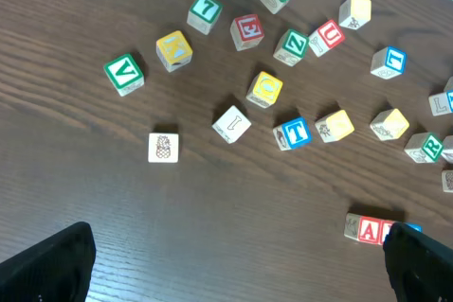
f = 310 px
to get centred horizontally in the frame, the block seen at (122, 69) needs to go right.
The side of the image the block seen at (122, 69) must move toward to reach the cube seen at (231, 125) is the right.
The vertical direction in the picture that takes the cube seen at (231, 125) to the block seen at (122, 69) is up.
